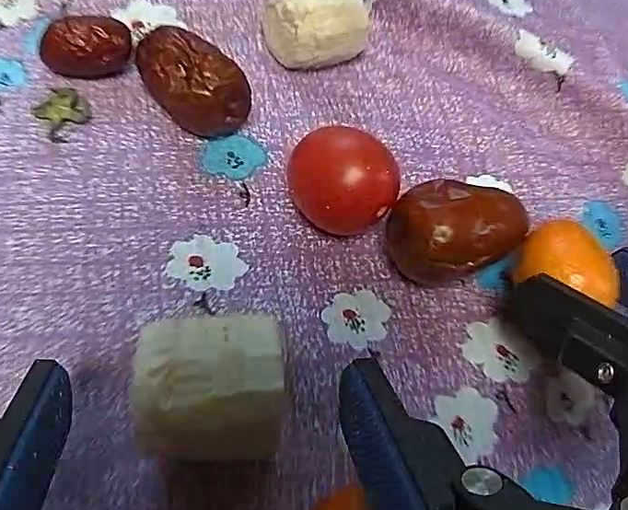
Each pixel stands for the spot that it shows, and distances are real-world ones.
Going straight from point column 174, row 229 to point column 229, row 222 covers 0.6 inches.
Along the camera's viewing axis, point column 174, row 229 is 6.1 inches out.
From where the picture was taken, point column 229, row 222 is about 6.4 inches away.
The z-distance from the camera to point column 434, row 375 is 6.1 inches.
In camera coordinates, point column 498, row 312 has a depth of 6.7 inches.
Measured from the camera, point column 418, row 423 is 3.9 inches away.
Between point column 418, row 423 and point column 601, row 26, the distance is 11.3 inches.
